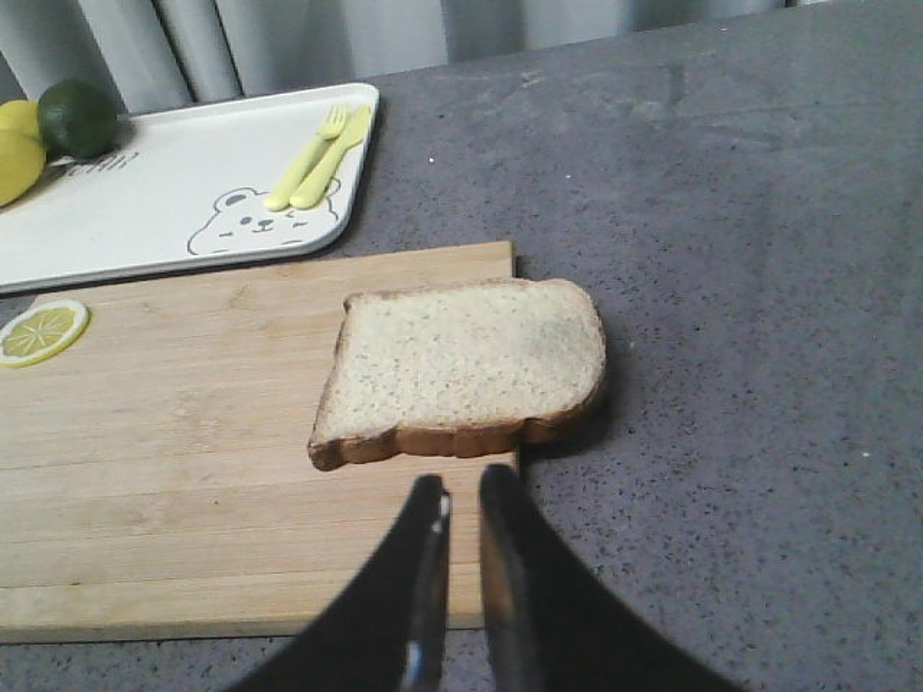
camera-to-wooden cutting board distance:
33 cm
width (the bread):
13 cm
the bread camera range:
34 cm
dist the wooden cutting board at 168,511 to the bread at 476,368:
16 cm
